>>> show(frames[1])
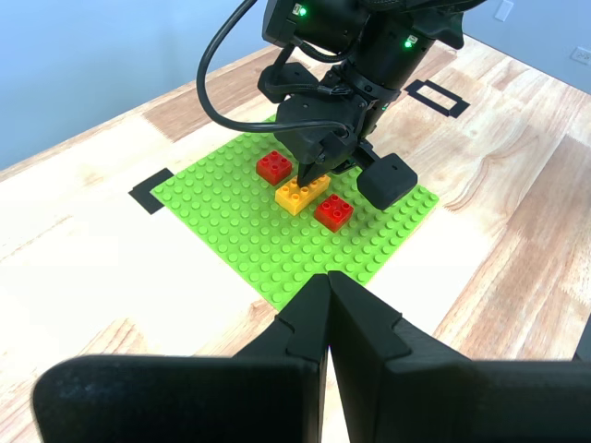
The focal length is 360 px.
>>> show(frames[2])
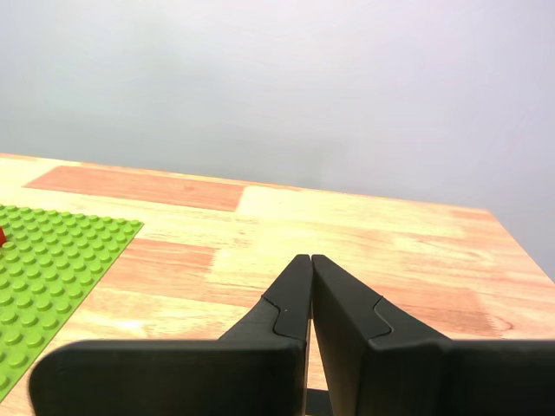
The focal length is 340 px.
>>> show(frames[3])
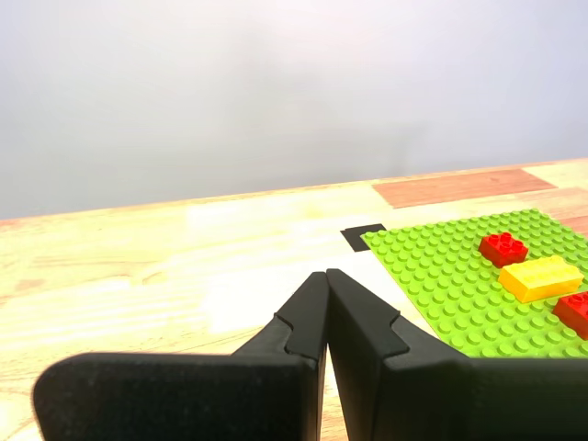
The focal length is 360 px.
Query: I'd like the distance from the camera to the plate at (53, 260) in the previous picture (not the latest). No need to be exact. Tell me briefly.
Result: Looks like 327 millimetres.
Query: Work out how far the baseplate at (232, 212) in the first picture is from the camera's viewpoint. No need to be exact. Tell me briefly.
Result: Somewhere near 420 millimetres.
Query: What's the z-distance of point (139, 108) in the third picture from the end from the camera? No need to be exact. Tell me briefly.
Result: Depth: 512 millimetres.
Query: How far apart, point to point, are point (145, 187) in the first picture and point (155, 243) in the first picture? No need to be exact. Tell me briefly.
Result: Somewhere around 81 millimetres.
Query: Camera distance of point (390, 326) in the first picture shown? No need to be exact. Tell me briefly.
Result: Around 69 millimetres.
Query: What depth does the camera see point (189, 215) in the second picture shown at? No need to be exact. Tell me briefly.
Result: 421 millimetres or so.
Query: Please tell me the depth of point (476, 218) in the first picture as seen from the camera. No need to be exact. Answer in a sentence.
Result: It's 456 millimetres away.
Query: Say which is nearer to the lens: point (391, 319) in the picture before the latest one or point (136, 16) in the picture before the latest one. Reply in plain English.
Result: Looks like point (391, 319) in the picture before the latest one.
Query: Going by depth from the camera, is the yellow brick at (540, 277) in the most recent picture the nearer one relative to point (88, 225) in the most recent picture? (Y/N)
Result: Y
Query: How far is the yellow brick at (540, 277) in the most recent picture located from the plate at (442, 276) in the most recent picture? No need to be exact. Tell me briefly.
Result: roughly 84 millimetres
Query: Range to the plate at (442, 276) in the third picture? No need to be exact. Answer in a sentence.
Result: The camera is 361 millimetres from the plate at (442, 276) in the third picture.
